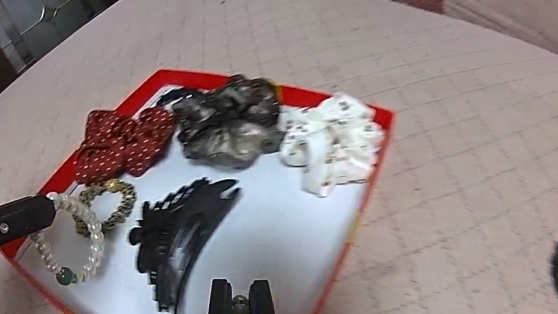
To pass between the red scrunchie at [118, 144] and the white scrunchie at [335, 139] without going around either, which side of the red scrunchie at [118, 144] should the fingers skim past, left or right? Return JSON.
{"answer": "right"}
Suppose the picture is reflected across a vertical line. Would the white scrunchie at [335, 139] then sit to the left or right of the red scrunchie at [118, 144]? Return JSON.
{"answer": "left"}
